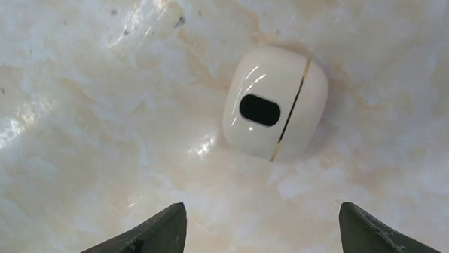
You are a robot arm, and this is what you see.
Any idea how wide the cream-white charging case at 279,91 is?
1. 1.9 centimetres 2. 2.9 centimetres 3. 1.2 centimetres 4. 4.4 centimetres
4.

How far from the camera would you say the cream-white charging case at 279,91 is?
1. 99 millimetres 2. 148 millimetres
2.

